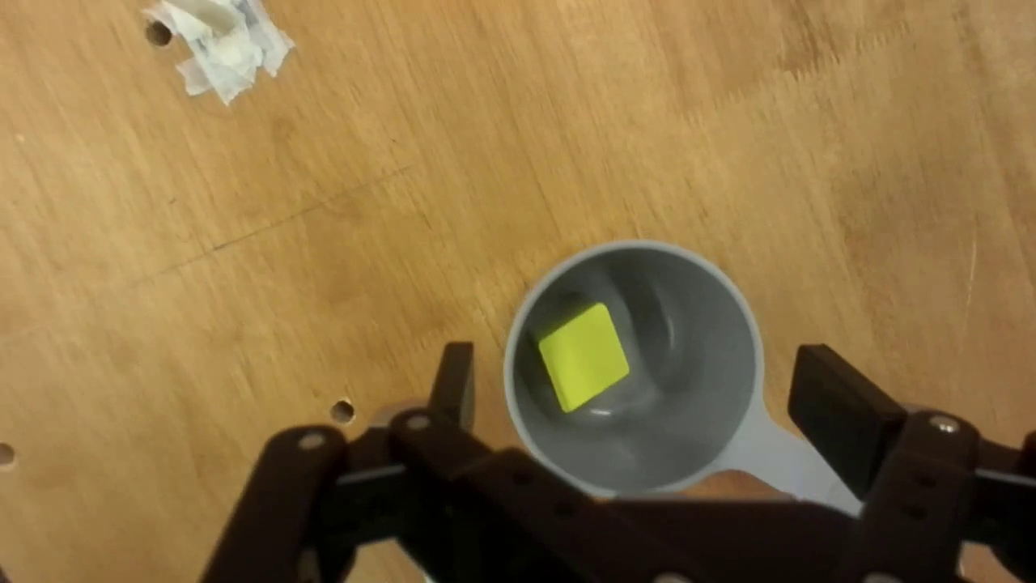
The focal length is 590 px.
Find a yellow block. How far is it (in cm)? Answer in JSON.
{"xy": [585, 358], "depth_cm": 22.8}
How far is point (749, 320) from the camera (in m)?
0.196
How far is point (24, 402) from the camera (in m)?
0.234
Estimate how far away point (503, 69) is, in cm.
23.5
